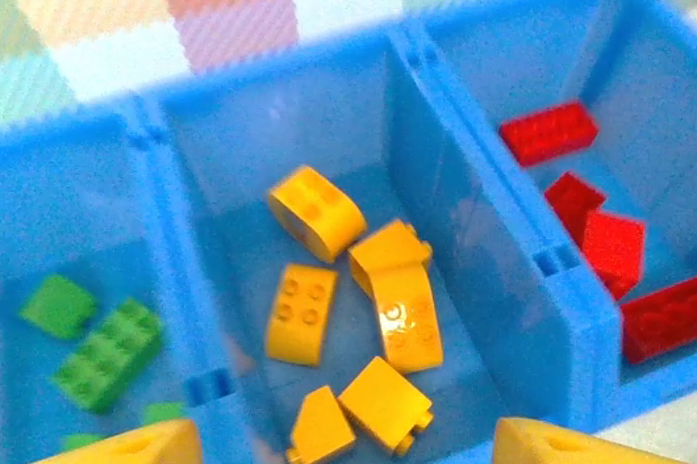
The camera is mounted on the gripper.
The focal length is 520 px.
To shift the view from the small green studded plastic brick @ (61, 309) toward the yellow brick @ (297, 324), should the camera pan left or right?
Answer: right
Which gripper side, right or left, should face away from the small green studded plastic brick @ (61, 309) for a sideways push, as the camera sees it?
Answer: right
